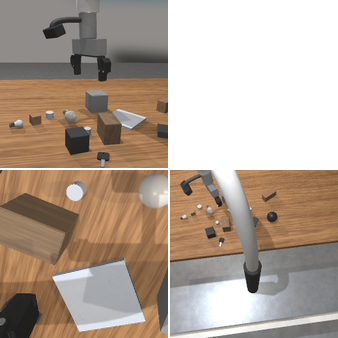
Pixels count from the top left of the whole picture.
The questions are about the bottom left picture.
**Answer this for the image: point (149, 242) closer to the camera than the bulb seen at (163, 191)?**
No

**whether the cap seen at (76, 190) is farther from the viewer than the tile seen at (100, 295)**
No

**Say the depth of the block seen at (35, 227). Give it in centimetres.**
The block seen at (35, 227) sits about 21.8 cm away.

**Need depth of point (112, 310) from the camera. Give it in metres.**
Depth: 0.310 m.

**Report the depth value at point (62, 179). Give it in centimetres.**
Depth: 24.3 cm.

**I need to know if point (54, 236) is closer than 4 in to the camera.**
No

